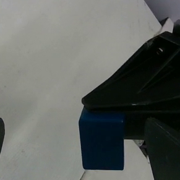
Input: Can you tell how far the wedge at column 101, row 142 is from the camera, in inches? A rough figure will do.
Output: approximately 6 inches
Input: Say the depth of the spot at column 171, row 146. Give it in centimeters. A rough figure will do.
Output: approximately 10 centimeters
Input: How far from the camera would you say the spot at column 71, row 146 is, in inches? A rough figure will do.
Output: approximately 16 inches
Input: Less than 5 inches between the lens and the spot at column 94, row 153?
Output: no
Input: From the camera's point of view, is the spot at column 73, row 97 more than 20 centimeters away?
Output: yes
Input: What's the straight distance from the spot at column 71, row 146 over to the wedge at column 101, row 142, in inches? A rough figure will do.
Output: approximately 10 inches
